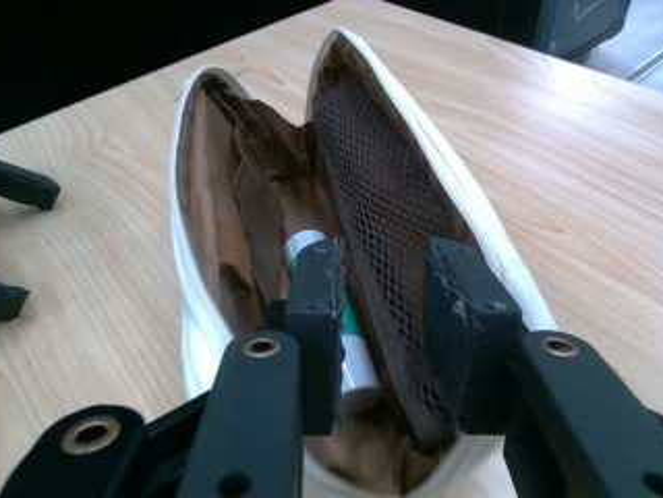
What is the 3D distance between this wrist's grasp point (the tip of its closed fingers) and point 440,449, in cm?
6.2

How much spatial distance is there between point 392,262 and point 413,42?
339mm

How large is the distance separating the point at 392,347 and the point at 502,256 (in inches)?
3.22

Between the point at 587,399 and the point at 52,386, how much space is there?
0.25m

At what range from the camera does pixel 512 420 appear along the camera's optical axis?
0.07 meters

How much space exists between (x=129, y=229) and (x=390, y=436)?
230mm

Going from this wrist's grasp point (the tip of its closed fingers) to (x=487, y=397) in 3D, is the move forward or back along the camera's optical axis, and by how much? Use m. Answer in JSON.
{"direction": "back", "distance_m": 0.034}

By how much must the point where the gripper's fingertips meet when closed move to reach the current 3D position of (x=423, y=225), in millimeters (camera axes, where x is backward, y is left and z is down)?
(-57, -22, -15)

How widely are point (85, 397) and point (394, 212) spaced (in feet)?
0.57

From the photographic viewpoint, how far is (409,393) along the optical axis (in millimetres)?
150

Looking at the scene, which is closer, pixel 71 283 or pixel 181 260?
pixel 181 260

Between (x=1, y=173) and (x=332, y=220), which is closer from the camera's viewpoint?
(x=332, y=220)

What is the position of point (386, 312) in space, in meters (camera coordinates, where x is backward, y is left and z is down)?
(-0.174, -0.021, 0.024)

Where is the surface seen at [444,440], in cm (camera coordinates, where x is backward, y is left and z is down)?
(-13.4, -3.4, 5.8)

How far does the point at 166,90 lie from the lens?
0.43m

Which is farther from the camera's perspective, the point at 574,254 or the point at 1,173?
the point at 1,173

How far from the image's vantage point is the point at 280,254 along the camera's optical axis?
246 mm

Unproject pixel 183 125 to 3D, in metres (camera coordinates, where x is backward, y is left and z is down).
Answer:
(-0.179, 0.058, -0.048)

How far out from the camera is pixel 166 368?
0.746 feet

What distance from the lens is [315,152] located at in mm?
269

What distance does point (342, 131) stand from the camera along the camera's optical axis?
21.3 centimetres

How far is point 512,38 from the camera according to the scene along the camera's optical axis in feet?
4.09

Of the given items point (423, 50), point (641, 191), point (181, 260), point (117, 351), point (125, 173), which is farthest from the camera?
point (423, 50)

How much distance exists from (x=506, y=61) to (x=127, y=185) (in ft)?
1.10

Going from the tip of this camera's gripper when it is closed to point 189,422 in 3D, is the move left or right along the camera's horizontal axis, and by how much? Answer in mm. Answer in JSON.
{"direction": "left", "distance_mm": 34}

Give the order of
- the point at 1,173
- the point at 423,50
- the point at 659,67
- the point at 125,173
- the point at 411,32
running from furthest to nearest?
the point at 659,67, the point at 411,32, the point at 423,50, the point at 125,173, the point at 1,173

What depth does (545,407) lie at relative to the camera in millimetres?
61
